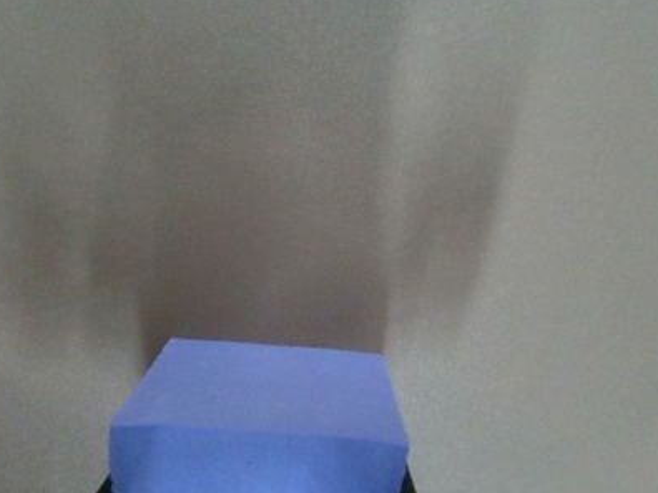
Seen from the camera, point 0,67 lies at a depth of 156 mm.
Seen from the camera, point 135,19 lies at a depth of 156 mm.
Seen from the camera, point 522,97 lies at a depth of 168 mm.
